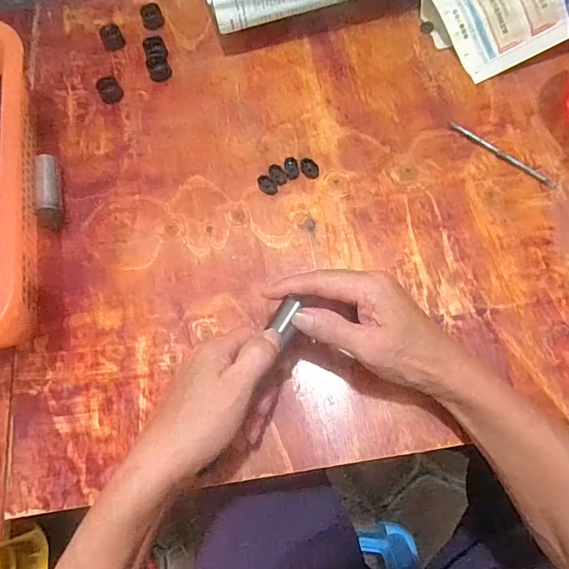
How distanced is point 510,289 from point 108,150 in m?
0.424

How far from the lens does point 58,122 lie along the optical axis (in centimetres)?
48.8

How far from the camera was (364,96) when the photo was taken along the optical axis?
47.3 cm

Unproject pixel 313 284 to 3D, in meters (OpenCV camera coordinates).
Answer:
(0.022, 0.000, 0.332)

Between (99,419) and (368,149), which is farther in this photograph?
(368,149)

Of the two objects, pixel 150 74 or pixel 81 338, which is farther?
pixel 150 74

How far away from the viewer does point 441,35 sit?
1.588 ft

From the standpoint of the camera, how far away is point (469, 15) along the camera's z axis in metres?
0.466

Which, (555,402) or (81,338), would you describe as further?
(81,338)

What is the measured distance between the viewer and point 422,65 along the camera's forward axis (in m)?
0.481

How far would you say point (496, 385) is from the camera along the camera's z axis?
0.311 meters

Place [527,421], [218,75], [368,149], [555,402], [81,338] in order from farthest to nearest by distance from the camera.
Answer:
[218,75], [368,149], [81,338], [555,402], [527,421]

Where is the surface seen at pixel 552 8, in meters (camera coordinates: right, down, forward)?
(0.274, -0.282, 0.449)

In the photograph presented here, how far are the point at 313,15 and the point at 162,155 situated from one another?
0.243m

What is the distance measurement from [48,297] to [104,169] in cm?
14.6

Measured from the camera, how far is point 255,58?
19.68 inches

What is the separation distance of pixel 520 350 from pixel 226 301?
10.16 inches

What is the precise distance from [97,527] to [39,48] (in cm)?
54.2

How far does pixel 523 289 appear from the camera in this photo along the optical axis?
1.278ft

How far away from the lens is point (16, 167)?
369 mm

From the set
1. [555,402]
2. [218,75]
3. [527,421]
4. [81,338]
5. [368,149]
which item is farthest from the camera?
[218,75]

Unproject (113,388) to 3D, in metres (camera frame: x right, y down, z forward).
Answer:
(-0.150, 0.091, 0.385)
